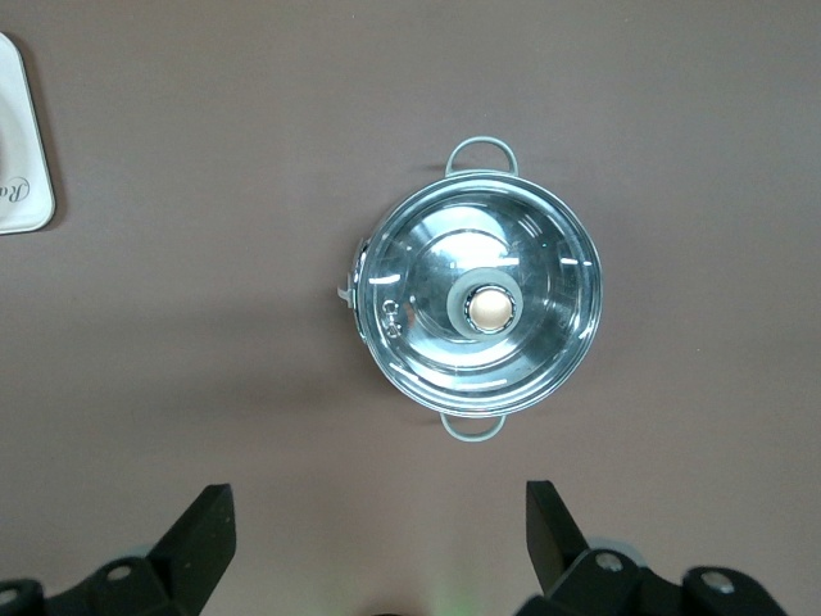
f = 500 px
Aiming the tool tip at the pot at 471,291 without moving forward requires 0.064 metres right and 0.044 metres up.
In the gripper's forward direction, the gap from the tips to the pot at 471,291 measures 0.279 metres.
